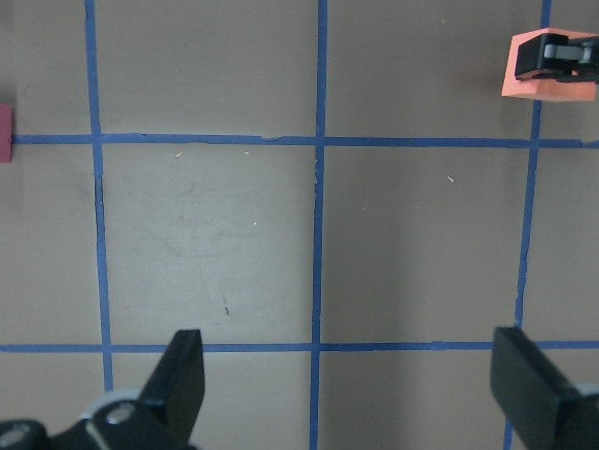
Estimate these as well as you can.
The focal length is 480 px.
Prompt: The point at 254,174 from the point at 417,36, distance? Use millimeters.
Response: Estimated: 229 mm.

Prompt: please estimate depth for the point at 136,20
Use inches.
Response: Estimated at 19.7 in.

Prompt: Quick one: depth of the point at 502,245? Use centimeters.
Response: That's 55.2 cm.

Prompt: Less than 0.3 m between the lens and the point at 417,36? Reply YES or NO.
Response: NO

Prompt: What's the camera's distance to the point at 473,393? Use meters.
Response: 0.584 m, roughly.

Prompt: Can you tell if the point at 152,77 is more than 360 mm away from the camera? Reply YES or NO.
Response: YES

